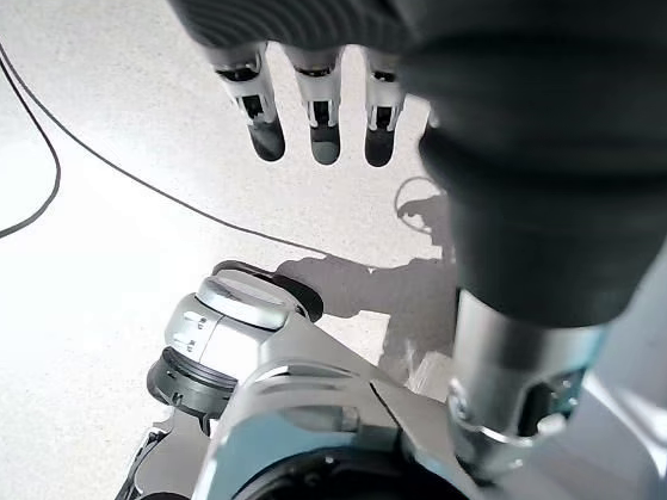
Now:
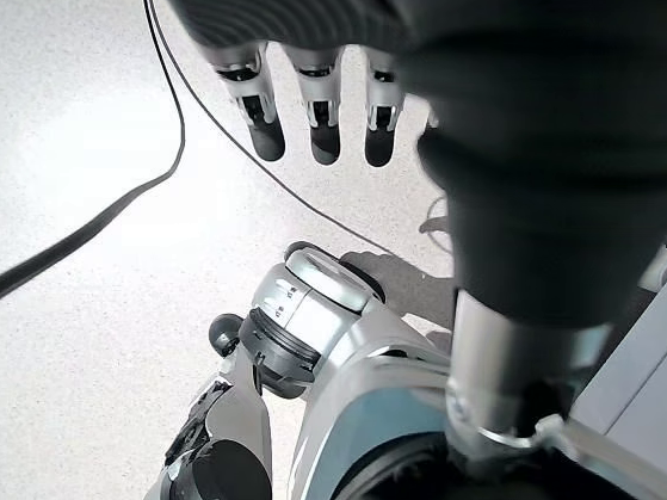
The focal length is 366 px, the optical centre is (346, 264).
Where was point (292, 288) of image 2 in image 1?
[202, 318]
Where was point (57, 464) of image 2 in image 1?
out of view
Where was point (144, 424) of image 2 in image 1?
[102, 495]
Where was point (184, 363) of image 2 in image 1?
[129, 420]
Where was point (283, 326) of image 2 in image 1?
[197, 360]
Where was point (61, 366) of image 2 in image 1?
out of view
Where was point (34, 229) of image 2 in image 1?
out of view
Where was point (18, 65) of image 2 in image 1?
out of view
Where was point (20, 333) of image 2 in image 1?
out of view
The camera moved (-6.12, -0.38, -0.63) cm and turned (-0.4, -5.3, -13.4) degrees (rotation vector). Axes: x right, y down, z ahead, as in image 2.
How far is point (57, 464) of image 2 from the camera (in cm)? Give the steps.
Same point in image 1: out of view, so can't triangulate
Depth ≈ 63.1 cm
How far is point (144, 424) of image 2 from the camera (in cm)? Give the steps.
Same point in image 1: (102, 495)
Lens distortion: small
With the camera's turn undone = (102, 495) rotated by (0.4, 5.3, 13.4) degrees = (106, 423)
Parallax in x = 106 − 144 = -38 px
Pixels from centre = 106 − 346 = -240 px
Depth = (focal length × move right − pixels from centre × move ahead) / parallax = (366 × (-6.12) − (-240) × (-0.63)) / (-38) = (-2239.92 − 151.2) / (-38) = -2391.12 / (-38) = 62.9 cm
